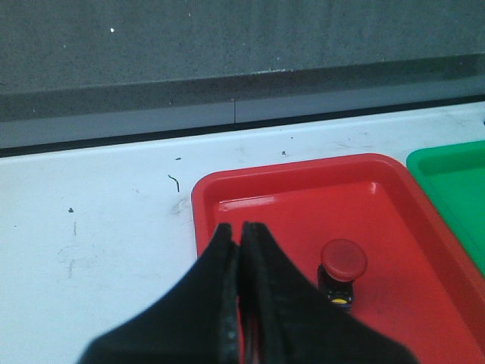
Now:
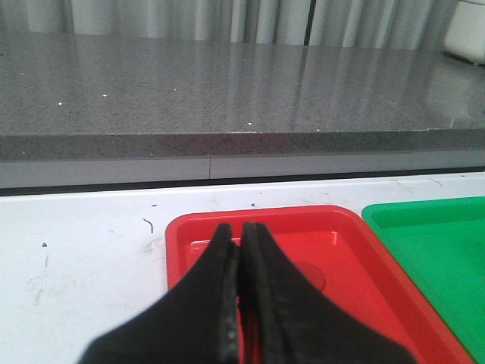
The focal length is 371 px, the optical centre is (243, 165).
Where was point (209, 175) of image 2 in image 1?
[235, 120]
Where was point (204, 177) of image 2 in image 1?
[229, 121]
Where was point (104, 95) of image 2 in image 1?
[112, 30]
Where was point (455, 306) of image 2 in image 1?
out of view
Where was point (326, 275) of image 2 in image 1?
[365, 236]
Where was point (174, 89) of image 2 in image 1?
[189, 15]
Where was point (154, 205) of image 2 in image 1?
[178, 159]
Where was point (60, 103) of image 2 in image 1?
[64, 45]
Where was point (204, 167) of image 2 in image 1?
[229, 111]
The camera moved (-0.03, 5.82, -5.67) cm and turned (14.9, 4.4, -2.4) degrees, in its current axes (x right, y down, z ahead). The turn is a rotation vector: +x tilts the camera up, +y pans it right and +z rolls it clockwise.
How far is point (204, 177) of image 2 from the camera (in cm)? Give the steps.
In image 1: (229, 121)
Lens distortion: small
With the camera's turn undone = (229, 121) rotated by (-14.9, -4.4, 2.4) degrees = (200, 217)
Disparity in y = 217 - 177 = 40 px
Pixels from centre = 217 - 165 = 52 px
Depth = (focal length * move down - pixels from centre * move ahead) / disparity = (371 * 5.82 - 52 * (-5.67)) / 40 = (2159.22 - (-294.84)) / 40 = 2454.06 / 40 = 61.4 cm
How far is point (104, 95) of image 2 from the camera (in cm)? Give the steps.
In image 1: (112, 30)
Lens distortion: small
With the camera's turn undone = (112, 30) rotated by (-14.9, -4.4, 2.4) degrees = (92, 124)
Disparity in y = 124 - 95 = 29 px
Pixels from centre = 124 - 165 = -41 px
Depth = (focal length * move down - pixels from centre * move ahead) / disparity = (371 * 5.82 - (-41) * (-5.67)) / 29 = (2159.22 - 232.47) / 29 = 1926.75 / 29 = 66.4 cm
